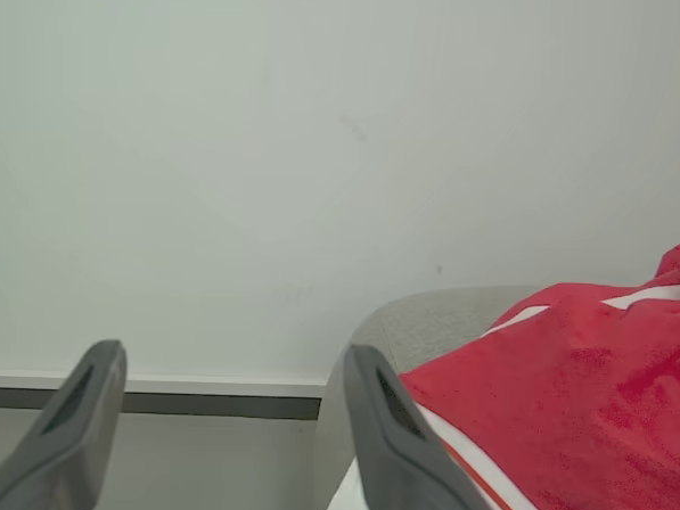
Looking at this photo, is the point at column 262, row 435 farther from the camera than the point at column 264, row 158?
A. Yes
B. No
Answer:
A
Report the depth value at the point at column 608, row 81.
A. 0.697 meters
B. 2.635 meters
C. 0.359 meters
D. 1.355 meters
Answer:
A
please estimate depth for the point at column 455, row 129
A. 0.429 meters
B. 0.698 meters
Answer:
B
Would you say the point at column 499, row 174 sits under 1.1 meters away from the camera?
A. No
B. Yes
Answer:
B
